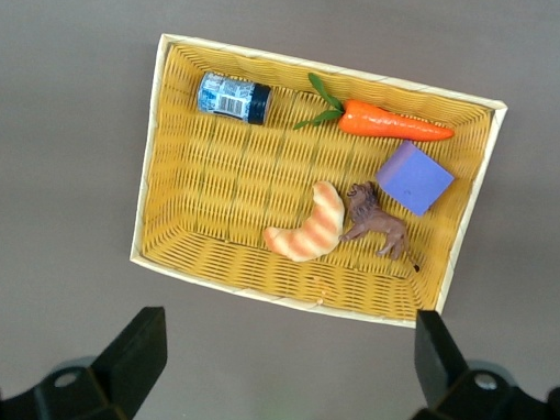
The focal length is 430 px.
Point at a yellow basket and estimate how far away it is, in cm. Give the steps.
Location: (299, 295)
Opposite edges: (146, 152), (467, 218)
Span in pixels = √((467 − 146)² + (218 − 152)²) = 328 px
Actual span ≈ 33.1 cm
Depth = focal length × actual span / span in pixels = 430 × 33.1 / 328 = 43.4 cm
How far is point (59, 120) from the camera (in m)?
0.50
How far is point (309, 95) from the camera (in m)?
0.47
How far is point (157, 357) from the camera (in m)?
0.14
